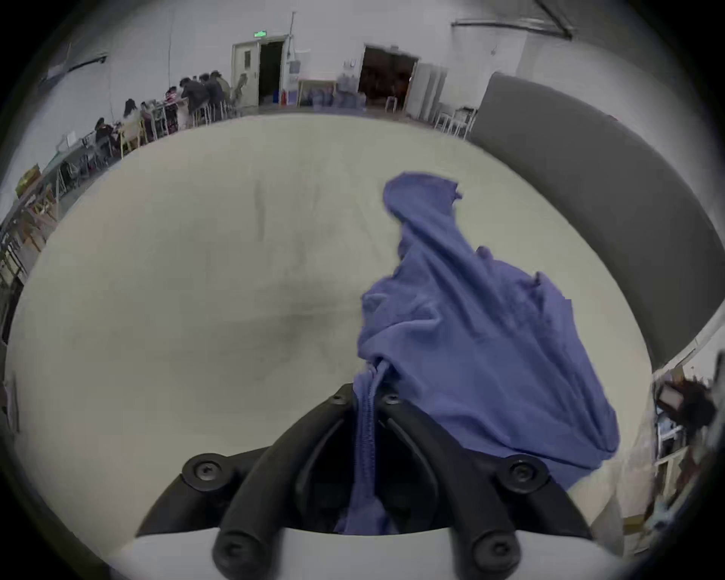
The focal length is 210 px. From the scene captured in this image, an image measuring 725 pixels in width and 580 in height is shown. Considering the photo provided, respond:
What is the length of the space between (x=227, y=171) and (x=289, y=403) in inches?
14.86

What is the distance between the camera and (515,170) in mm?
764

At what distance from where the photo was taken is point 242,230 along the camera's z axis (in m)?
0.206

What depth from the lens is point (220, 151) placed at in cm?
35.4

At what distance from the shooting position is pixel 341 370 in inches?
5.52

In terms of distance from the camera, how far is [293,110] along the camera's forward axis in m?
3.620

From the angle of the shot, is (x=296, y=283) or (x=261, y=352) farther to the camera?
(x=296, y=283)

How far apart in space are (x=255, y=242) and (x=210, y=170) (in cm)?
26.0

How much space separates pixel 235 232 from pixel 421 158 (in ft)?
1.520

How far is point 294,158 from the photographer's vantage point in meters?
0.342

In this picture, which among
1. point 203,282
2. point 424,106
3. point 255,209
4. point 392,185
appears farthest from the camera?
point 424,106

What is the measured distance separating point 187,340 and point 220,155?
429mm

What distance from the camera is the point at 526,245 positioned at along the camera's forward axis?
0.300 meters

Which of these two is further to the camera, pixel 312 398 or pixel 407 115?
pixel 407 115

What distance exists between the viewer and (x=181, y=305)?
0.143m

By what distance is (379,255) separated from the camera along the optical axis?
0.214 m

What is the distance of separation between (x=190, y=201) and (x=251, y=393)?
11.34 inches

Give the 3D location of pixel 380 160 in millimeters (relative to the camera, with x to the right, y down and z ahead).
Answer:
(36, -267, 390)

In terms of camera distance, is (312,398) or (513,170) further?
(513,170)

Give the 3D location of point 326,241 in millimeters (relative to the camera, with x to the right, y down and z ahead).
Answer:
(-37, -50, 213)

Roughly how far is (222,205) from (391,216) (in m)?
0.222

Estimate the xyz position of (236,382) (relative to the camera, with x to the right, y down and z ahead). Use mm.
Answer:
(-85, 62, 121)

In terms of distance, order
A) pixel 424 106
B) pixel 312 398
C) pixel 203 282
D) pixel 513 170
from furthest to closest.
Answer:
pixel 424 106 > pixel 513 170 > pixel 203 282 > pixel 312 398
